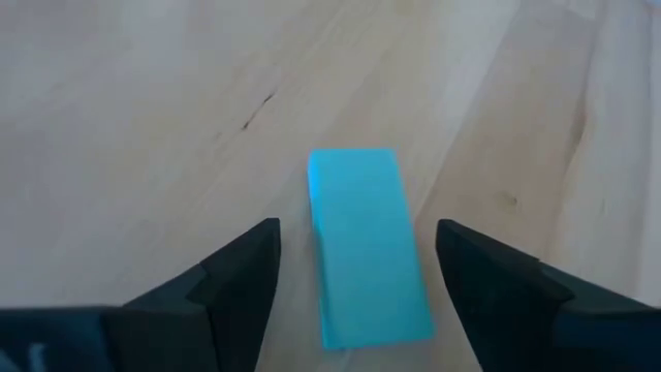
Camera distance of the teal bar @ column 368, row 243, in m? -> approximately 0.10 m
